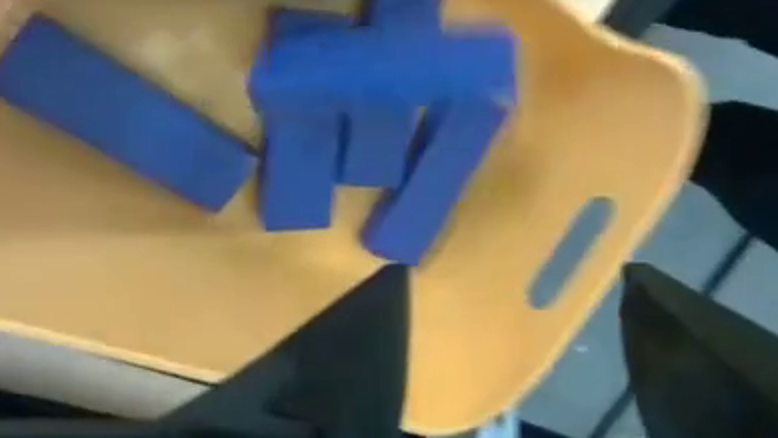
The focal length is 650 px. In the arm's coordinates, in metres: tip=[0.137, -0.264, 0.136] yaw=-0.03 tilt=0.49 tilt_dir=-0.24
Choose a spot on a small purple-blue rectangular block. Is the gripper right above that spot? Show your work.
Small purple-blue rectangular block: at (305, 131)
Where the gripper would land: (312, 91)
Gap right in the image: about -0.004 m
Gap up in the image: about -0.014 m
Image right, in the arm's axes = (cos(yaw), sin(yaw)) = (cos(-0.03), sin(-0.03)) = (1.000, -0.030)
Image up, in the arm's axes = (-sin(yaw), cos(yaw)) = (0.030, 1.000)
Move = gap right * image right + gap up * image up = -0.004 * (1.000, -0.030) + (-0.014) * (0.030, 1.000) = (-0.004, -0.014) m
New position = tip + move = (0.137, -0.264) + (-0.004, -0.014) = (0.133, -0.278) m
Distance to move = sqrt((-0.004)^2 + (-0.014)^2) = 0.015 m
Lined up (within 0.02 m)? 0.015 < 0.02, so yes
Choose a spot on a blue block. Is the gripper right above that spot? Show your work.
Blue block: at (55, 77)
Where the gripper would land: (312, 91)
Gap right in the image: about -0.071 m
Gap up in the image: about 0.014 m
Image right, in the arm's axes = (cos(yaw), sin(yaw)) = (cos(-0.03), sin(-0.03)) = (1.000, -0.030)
Image up, in the arm's axes = (-sin(yaw), cos(yaw)) = (0.030, 1.000)
Move = gap right * image right + gap up * image up = -0.071 * (1.000, -0.030) + 0.014 * (0.030, 1.000) = (-0.071, 0.016) m
New position = tip + move = (0.137, -0.264) + (-0.071, 0.016) = (0.066, -0.248) m
Distance to move = sqrt((-0.071)^2 + 0.016^2) = 0.073 m
Lined up (within 0.02 m)? 0.073 >= 0.02, so no
